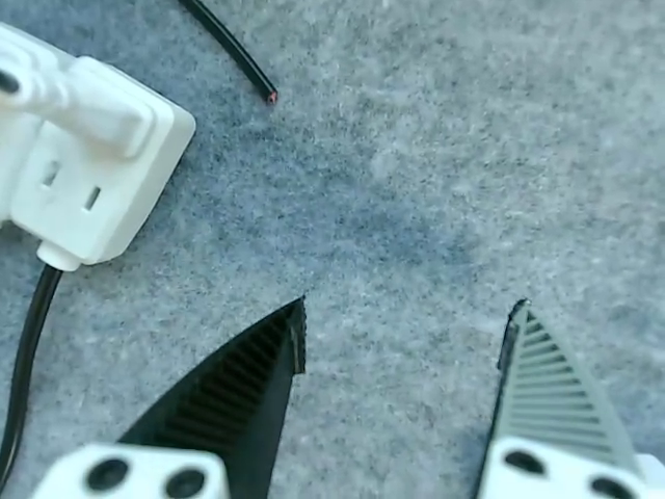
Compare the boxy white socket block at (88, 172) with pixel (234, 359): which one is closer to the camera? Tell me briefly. The closer one is pixel (234, 359).
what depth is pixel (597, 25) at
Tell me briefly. It's about 164 mm away.
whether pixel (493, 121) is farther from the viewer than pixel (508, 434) yes
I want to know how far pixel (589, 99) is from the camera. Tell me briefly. It's about 166 mm away.
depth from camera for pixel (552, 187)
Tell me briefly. It's 167 mm away.
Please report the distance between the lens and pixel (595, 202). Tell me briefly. Roughly 167 mm.
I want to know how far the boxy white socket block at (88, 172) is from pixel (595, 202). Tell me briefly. Estimated: 175 mm.
